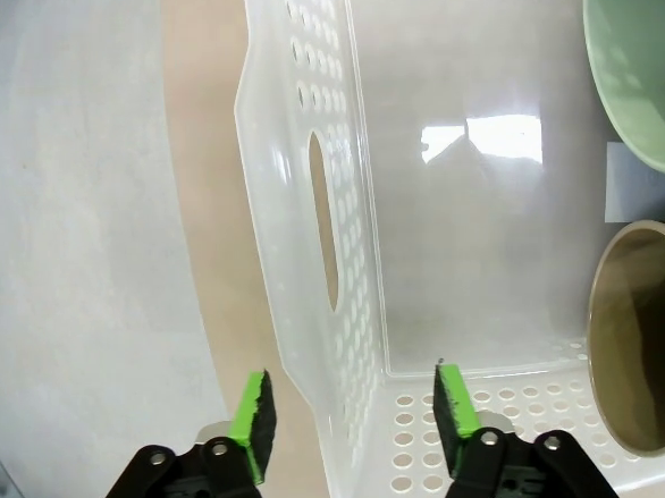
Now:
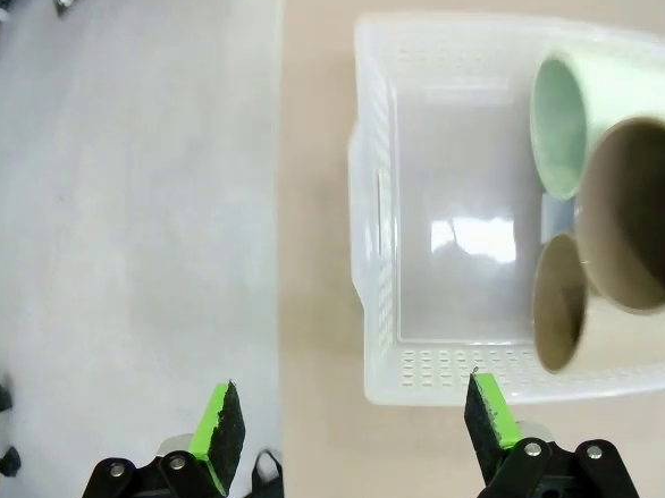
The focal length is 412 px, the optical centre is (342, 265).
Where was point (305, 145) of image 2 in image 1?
[201, 96]
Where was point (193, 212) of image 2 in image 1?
[155, 163]
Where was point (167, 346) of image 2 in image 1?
[152, 308]
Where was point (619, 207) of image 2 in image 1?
out of view
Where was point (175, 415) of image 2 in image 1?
[172, 377]
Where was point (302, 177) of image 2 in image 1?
[203, 149]
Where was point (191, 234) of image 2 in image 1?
[156, 186]
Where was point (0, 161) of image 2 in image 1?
out of view
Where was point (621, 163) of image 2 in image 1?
out of view
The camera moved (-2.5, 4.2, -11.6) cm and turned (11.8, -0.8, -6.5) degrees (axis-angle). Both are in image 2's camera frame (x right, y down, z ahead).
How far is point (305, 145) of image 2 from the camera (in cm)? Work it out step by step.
In image 1: (201, 96)
Lens distortion: too large to triangulate
Estimated depth ≈ 28.7 cm
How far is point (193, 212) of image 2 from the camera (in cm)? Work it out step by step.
In image 1: (155, 163)
Lens distortion: too large to triangulate
Estimated depth ≈ 125.0 cm
